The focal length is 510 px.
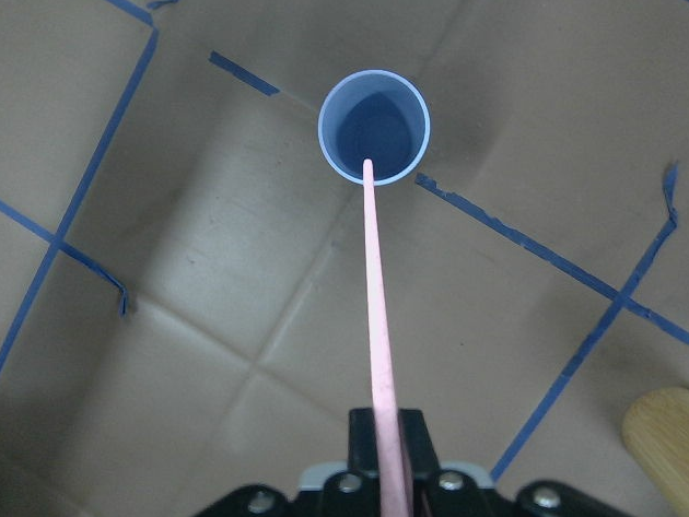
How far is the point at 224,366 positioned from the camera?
0.494 metres

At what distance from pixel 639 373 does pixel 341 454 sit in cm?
27.9

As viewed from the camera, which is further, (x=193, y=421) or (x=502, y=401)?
(x=193, y=421)

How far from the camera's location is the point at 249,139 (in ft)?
1.526

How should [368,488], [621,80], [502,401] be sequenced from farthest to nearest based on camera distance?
[502,401]
[621,80]
[368,488]

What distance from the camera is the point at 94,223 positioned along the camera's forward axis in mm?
497

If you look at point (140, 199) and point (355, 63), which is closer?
point (355, 63)

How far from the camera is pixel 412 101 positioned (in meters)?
0.357

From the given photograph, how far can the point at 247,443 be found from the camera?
499mm

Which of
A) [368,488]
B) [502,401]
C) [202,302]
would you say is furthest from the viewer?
[202,302]

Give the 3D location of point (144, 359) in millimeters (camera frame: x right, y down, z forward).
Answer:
(-198, 100, 505)

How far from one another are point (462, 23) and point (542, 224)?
0.186 m

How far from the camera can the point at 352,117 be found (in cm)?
41.1

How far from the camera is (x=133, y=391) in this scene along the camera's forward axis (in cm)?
51.1

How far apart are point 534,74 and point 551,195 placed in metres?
0.103

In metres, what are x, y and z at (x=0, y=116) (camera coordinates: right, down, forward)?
(-0.339, -0.140, 0.499)

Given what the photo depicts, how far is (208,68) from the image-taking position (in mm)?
464

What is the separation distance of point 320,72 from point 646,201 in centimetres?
30.2

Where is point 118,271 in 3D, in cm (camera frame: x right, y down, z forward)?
(-22.1, 1.3, 49.9)

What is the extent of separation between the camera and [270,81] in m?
0.456

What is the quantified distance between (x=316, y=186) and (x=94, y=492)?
0.396 metres

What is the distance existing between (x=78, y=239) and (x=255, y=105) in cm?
22.2

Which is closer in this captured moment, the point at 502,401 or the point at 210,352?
the point at 502,401
